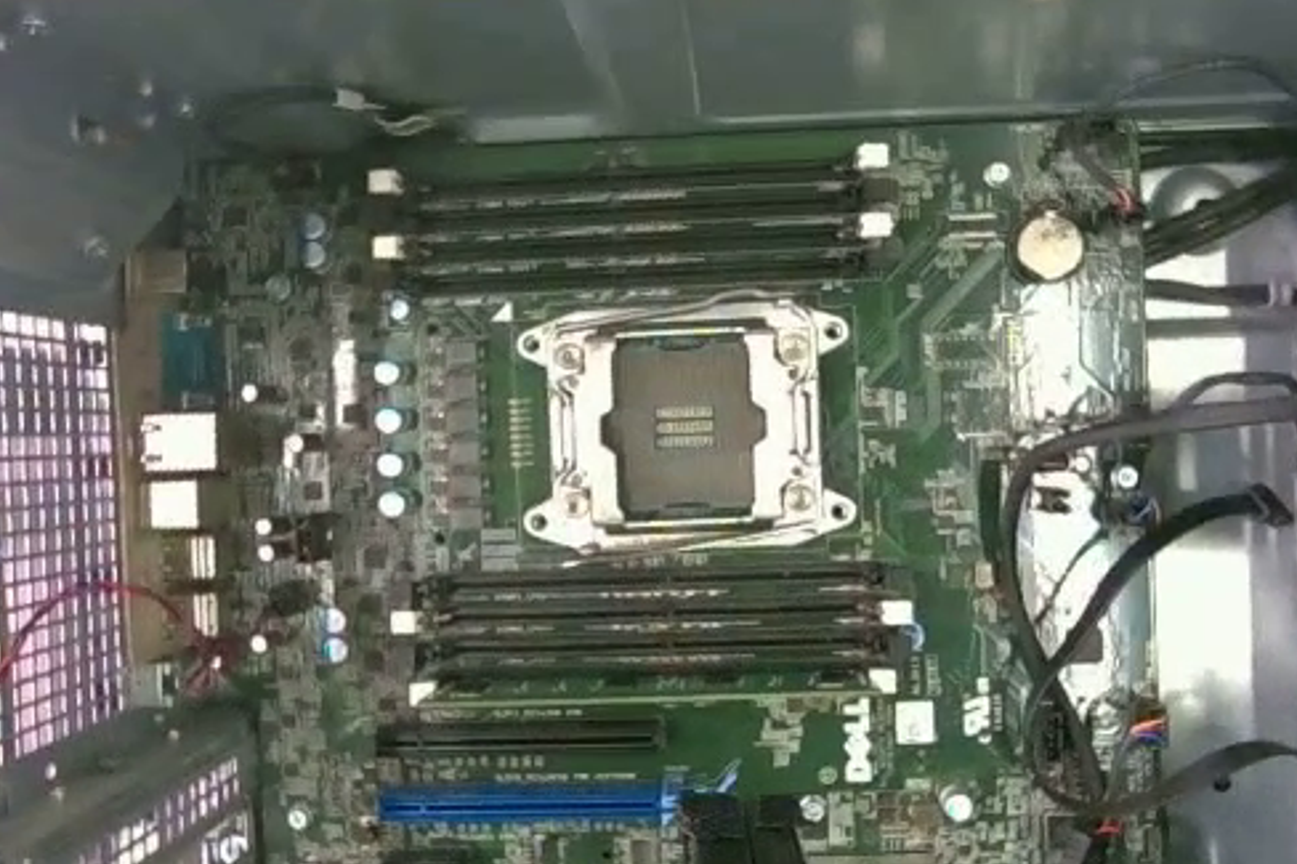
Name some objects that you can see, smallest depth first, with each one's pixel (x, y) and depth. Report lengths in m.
black cable: [376, 120]; 0.308 m
black cable: [1258, 503]; 0.317 m
blue PCIe slot: [657, 801]; 0.320 m
black RAM slot: [854, 264]; 0.322 m
black RAM slot: [809, 176]; 0.322 m
black RAM slot: [764, 570]; 0.323 m
black RAM slot: [777, 243]; 0.324 m
black RAM slot: [772, 216]; 0.325 m
black RAM slot: [737, 657]; 0.326 m
silver CPU socket: [673, 426]; 0.326 m
black RAM slot: [644, 604]; 0.326 m
black RAM slot: [410, 740]; 0.328 m
black RAM slot: [535, 634]; 0.329 m

